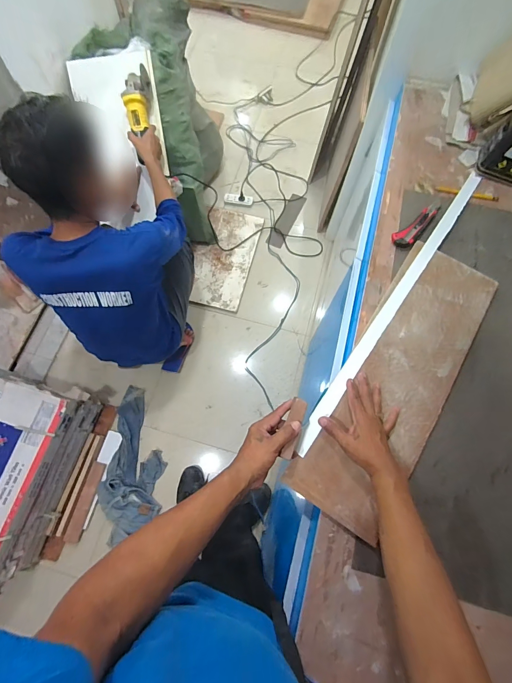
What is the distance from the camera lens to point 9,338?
1.433 m

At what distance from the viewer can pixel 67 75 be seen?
1.103 metres

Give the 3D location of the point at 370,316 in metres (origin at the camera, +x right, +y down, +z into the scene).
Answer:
(0.249, -0.055, 0.690)

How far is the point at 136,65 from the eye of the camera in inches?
42.79

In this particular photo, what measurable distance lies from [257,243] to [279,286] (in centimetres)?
26.3

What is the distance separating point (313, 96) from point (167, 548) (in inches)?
94.68

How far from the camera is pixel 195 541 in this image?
41.4cm

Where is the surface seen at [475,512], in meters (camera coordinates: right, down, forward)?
(0.391, 0.305, 0.567)

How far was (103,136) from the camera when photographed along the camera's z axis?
1.155m

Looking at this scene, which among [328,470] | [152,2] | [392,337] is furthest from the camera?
[152,2]

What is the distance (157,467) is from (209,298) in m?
0.801

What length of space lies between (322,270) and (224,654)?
59.39 inches

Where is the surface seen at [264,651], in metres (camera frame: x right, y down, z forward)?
(0.010, 0.363, 0.372)

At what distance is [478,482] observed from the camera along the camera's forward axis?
58.4cm

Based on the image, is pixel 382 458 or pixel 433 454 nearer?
pixel 382 458

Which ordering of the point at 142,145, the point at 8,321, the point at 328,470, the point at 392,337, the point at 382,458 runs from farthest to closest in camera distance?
the point at 8,321, the point at 142,145, the point at 392,337, the point at 328,470, the point at 382,458

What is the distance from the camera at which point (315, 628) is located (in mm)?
526

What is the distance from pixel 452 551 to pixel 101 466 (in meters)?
1.251

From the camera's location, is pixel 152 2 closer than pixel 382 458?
No

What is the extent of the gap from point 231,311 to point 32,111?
103.6 centimetres

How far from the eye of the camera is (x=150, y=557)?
1.215 feet

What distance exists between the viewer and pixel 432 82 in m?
0.920

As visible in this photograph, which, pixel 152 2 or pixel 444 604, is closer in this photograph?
pixel 444 604
